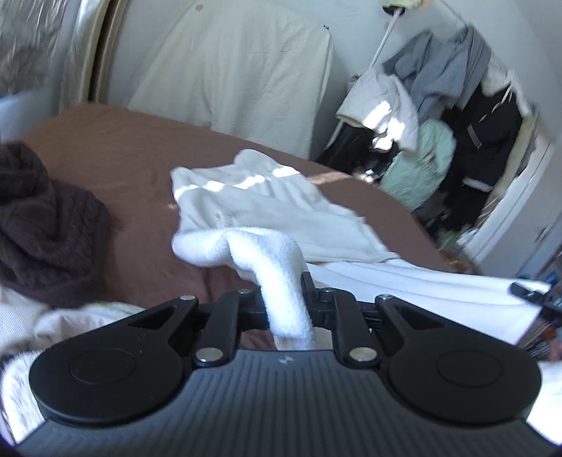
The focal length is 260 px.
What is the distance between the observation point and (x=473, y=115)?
1.286 metres

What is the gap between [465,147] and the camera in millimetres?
1404

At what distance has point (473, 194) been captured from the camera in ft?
5.569

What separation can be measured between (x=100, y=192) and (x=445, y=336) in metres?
0.545

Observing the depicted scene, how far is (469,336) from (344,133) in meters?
1.391

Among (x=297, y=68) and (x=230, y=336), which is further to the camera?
(x=297, y=68)

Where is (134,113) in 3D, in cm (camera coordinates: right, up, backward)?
(-51.1, 39.5, -73.6)

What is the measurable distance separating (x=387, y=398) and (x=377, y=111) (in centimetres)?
132.4

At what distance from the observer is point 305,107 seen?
1.169m

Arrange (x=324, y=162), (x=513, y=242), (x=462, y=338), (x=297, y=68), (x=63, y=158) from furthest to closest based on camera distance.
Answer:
(x=513, y=242), (x=324, y=162), (x=297, y=68), (x=63, y=158), (x=462, y=338)

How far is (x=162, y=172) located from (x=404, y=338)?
0.592 meters

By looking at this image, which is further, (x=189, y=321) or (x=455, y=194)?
(x=455, y=194)

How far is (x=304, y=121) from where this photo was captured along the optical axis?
1.204 m

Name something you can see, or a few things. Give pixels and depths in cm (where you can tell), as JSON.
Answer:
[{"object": "garment", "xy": [267, 207]}, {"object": "bed", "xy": [134, 183], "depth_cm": 47.9}, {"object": "clothes rack", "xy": [457, 116], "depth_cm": 136.5}, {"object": "towel", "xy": [281, 260]}]

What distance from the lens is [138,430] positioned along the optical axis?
0.036 m

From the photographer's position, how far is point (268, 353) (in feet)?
0.213

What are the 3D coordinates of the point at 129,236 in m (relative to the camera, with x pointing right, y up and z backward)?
(-0.250, -0.011, -0.377)

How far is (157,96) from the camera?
3.289ft
